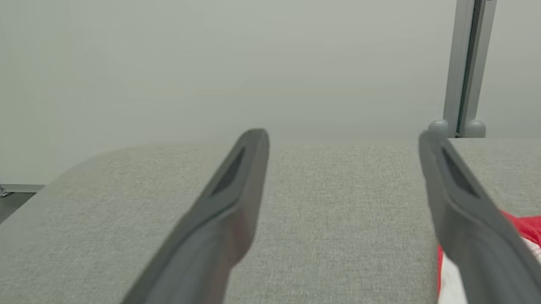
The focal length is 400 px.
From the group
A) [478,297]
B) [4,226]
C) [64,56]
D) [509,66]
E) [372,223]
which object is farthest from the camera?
[64,56]

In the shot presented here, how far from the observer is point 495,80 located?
0.66 m

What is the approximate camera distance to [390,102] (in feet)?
2.38

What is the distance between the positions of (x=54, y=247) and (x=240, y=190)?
329 mm

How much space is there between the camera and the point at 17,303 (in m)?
0.32

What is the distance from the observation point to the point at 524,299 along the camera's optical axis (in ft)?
0.19

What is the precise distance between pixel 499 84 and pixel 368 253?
54.2 centimetres

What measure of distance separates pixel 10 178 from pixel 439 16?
3.206ft

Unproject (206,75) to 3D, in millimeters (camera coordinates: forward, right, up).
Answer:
(777, -118, 145)

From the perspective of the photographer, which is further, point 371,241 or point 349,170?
point 349,170

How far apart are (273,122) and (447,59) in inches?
13.78

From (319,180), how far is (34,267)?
230mm

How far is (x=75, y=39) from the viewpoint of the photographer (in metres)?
0.79

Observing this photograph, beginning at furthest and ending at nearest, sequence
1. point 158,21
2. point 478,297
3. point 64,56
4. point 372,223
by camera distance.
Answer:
point 64,56
point 158,21
point 372,223
point 478,297

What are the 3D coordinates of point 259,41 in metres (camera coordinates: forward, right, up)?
(0.719, -0.021, 0.197)

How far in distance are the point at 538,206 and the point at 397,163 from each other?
0.444 ft

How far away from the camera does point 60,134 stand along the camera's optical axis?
92.1cm

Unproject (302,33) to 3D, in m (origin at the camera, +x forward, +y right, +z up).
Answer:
(0.693, 0.054, 0.208)

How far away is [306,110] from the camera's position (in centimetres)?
77.4

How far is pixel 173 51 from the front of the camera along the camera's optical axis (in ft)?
2.51

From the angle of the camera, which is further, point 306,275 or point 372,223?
point 372,223

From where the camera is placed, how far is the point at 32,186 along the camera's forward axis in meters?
1.02

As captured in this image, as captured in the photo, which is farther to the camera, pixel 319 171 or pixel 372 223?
pixel 319 171
